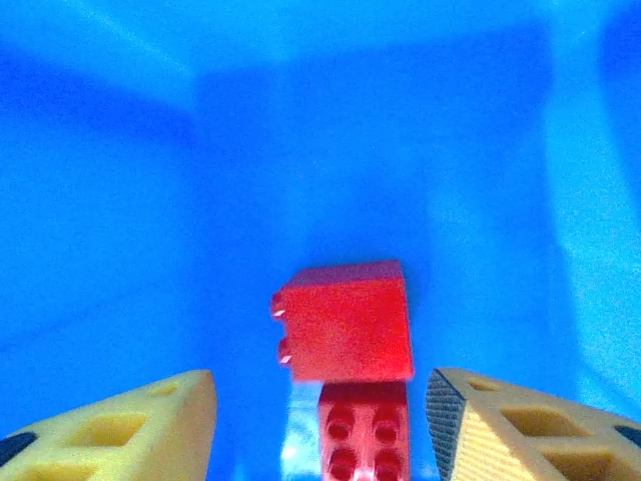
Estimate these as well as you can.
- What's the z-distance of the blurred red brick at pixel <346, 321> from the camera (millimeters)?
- 120 mm
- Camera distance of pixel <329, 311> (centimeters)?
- 12.0 cm
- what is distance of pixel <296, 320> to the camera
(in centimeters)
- 12.2 cm
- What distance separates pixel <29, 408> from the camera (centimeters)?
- 9.1 cm
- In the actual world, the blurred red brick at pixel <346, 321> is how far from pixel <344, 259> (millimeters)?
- 34 mm
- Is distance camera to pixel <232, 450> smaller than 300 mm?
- Yes
